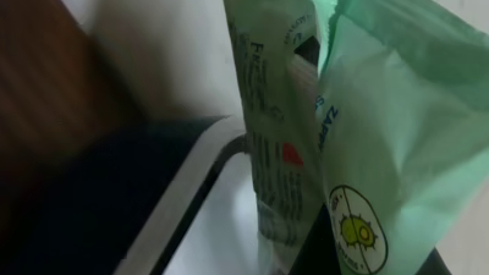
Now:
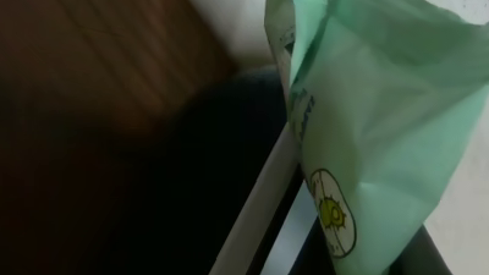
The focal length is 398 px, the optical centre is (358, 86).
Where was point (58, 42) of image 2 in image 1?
out of view
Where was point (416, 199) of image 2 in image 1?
moved
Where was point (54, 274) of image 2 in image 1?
out of view
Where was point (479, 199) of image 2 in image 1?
hidden
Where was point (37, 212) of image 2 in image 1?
out of view
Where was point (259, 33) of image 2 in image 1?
[162, 77]
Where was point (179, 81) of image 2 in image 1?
[71, 123]
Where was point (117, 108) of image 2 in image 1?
out of view
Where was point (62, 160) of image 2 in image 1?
out of view
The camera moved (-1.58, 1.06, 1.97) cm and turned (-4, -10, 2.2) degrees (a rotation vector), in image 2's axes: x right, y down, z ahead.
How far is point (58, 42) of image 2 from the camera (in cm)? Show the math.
In image 1: out of view, so can't triangulate
Depth: about 13.8 cm
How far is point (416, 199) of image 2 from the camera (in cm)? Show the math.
In image 1: it moved, so can't triangulate
Depth: about 6.6 cm
